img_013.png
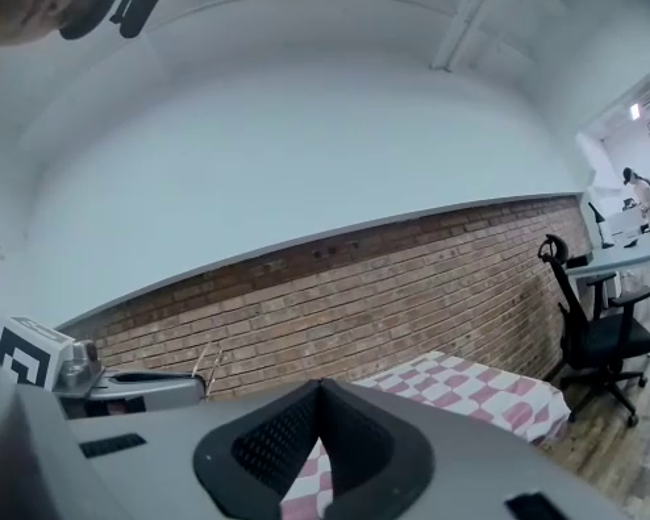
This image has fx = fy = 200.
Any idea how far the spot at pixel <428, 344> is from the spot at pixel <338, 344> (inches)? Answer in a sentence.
They're about 17.6 in apart.
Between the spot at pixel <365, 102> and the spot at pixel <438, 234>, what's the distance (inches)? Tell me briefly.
About 35.1 in, straight-line.
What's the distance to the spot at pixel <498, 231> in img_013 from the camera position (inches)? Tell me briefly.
Roughly 41.4 in from the viewpoint.
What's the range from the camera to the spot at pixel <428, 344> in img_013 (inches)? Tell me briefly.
About 33.5 in.
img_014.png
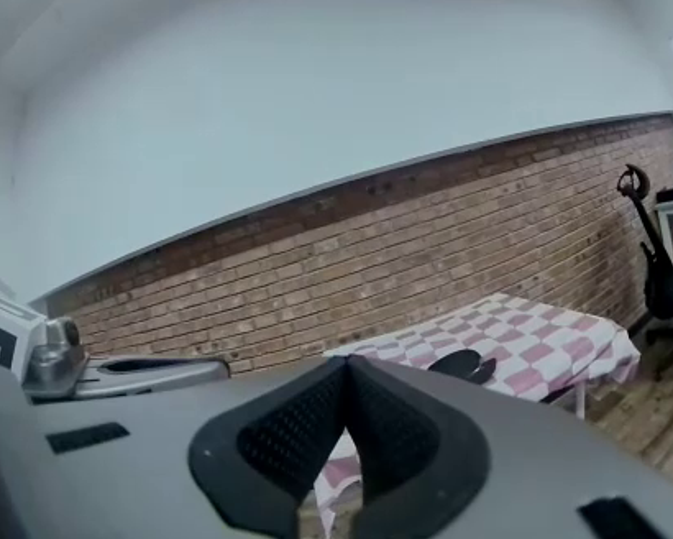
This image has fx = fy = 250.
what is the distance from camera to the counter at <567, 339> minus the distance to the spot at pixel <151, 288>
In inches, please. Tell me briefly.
Just about -25.1 in.
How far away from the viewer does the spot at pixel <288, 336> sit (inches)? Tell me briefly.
Roughly 42.6 in.
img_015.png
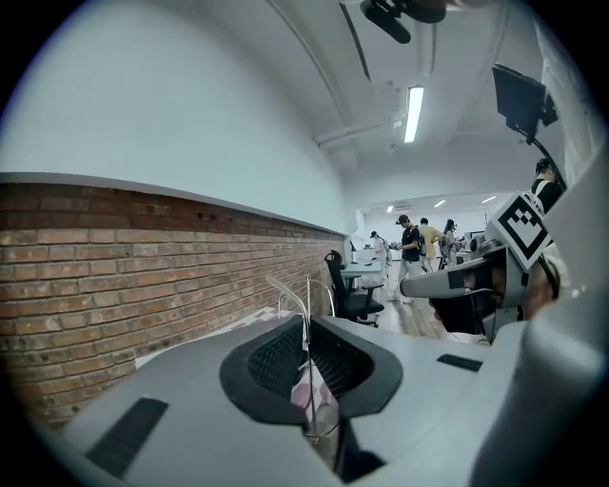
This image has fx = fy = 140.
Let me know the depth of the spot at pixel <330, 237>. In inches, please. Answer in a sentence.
It's about 97.2 in away.
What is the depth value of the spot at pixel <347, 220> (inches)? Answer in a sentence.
Its depth is about 129.6 in.
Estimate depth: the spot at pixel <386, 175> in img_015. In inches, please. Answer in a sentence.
It's 112.7 in away.
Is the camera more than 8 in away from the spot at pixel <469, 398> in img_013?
Yes.
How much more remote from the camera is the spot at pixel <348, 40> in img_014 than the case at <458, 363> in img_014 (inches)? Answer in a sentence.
The spot at pixel <348, 40> in img_014 sits 10.1 in further back.
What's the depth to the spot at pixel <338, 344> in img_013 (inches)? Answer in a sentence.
It's roughly 32.8 in from the lens.
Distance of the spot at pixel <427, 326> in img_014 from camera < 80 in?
Yes.
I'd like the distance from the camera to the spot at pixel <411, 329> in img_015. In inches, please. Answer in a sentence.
It's 55.9 in away.
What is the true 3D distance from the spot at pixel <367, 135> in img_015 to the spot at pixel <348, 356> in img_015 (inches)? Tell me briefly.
Best guess: 122.4 in.
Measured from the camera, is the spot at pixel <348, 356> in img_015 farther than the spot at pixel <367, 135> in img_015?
No.
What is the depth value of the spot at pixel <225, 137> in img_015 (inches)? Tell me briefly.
24.2 in or so.
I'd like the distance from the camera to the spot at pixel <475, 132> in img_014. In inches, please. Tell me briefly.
33.6 in or so.
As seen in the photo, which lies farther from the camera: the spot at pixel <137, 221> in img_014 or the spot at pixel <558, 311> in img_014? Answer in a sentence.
The spot at pixel <137, 221> in img_014 is the more distant one.
